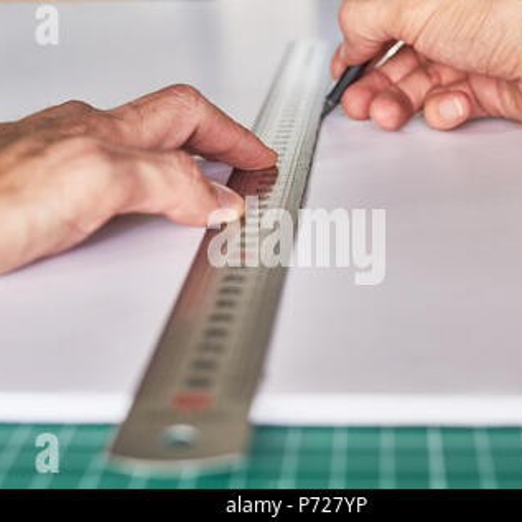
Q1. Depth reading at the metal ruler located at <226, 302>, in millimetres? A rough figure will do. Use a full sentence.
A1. The metal ruler located at <226, 302> has a depth from the camera of 527 mm.

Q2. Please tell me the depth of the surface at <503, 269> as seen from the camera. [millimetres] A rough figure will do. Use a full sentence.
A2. The surface at <503, 269> is at a depth of 554 mm.

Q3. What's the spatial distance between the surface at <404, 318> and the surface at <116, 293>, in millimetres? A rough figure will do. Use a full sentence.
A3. Between the surface at <404, 318> and the surface at <116, 293>, the distance is 122 mm.

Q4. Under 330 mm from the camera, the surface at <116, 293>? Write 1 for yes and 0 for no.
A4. 0

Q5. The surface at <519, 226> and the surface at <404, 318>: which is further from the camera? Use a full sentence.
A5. Comparing how far the surface at <519, 226> and the surface at <404, 318> are from the camera, the farther is the surface at <519, 226>.

